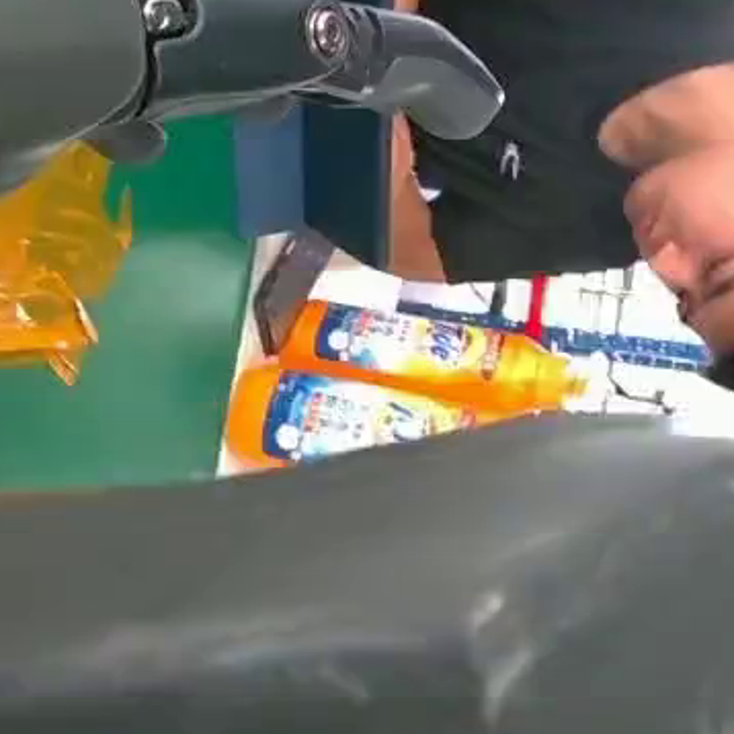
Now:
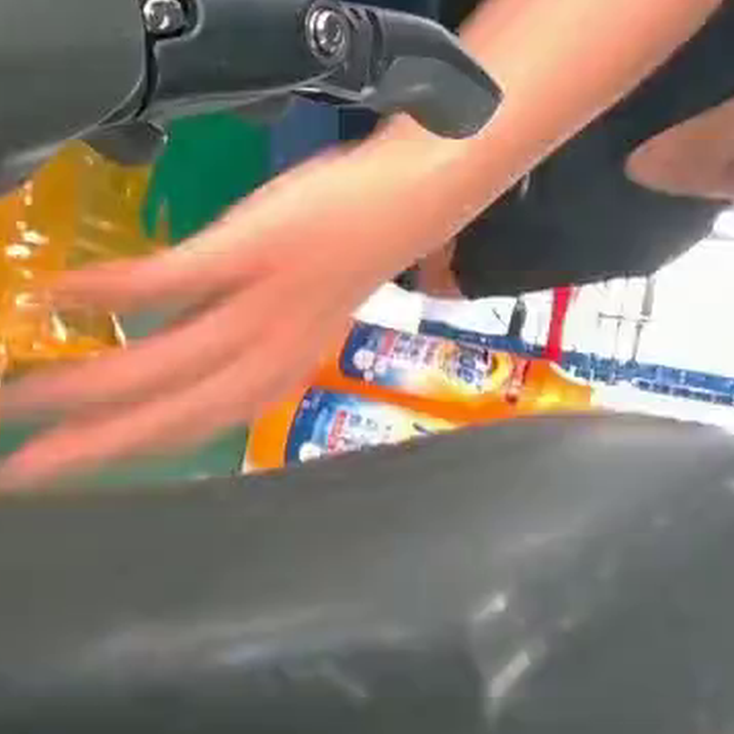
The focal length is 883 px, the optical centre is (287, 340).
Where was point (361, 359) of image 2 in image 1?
[337, 340]
